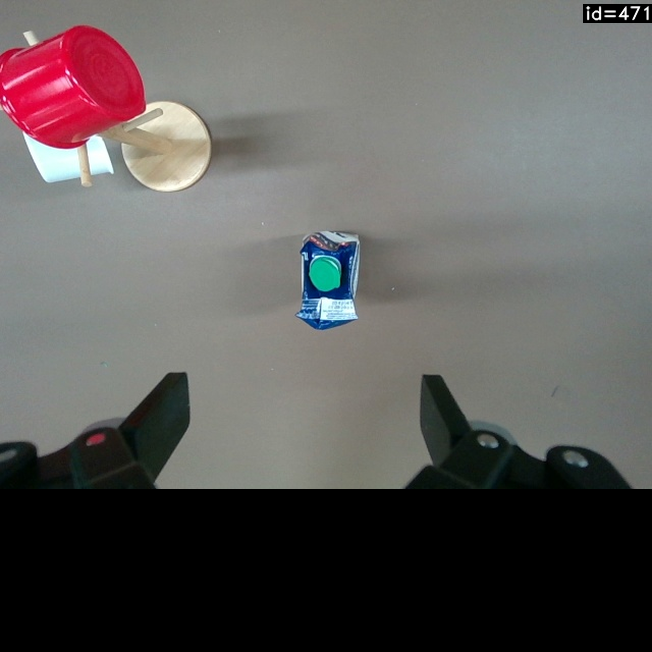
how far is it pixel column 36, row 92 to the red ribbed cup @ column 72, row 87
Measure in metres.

Close to 0.026 meters.

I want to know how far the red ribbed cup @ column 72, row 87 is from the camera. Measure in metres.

Its depth is about 0.263 meters.

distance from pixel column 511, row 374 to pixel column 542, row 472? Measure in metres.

Looks like 0.571 meters.

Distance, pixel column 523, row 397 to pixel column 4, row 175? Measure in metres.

0.850 meters

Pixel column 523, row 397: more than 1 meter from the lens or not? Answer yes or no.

no

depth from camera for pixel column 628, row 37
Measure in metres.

About 0.539 meters from the camera.

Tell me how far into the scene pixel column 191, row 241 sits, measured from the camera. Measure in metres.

The camera is 0.585 meters from pixel column 191, row 241.

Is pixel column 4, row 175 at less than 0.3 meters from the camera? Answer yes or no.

no

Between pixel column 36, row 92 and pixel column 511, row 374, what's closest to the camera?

Pixel column 36, row 92, by the look of it.

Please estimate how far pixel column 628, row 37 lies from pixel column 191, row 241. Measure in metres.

Around 0.678 meters, point to point.

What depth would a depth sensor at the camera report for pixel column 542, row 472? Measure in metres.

Roughly 0.098 meters.

